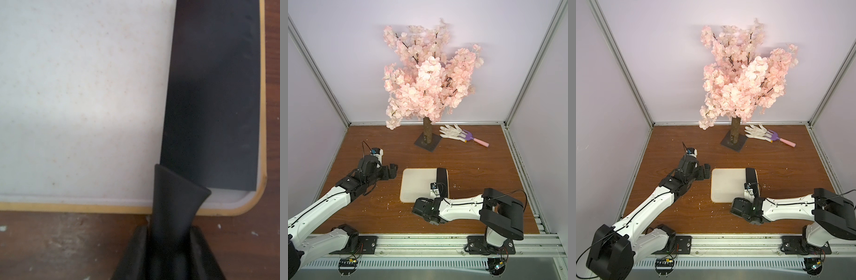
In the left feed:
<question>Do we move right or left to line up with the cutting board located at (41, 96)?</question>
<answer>Hmm, left.</answer>
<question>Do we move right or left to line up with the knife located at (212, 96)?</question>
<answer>Hmm, right.</answer>
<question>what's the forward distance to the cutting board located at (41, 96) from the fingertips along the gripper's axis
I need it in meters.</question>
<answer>0.040m or so.</answer>
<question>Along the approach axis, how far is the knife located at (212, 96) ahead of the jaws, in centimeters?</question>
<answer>Something like 4.8cm.</answer>
